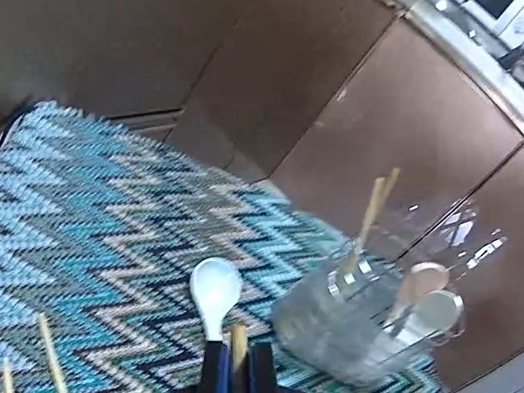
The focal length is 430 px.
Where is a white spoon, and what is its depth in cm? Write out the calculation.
Location: (216, 282)
Endpoints: (193, 299), (238, 299)
Size in the image = 238 - 193 = 45 px
Real size ~ 4.4 cm
Distance from the camera = focal length * real size / size in the image = 430 * 4.4 / 45 = 42.0 cm
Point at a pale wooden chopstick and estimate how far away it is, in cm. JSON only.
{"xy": [43, 326], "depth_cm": 30.3}
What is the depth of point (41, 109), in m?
0.442
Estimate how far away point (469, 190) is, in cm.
99.7
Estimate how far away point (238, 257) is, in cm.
46.9
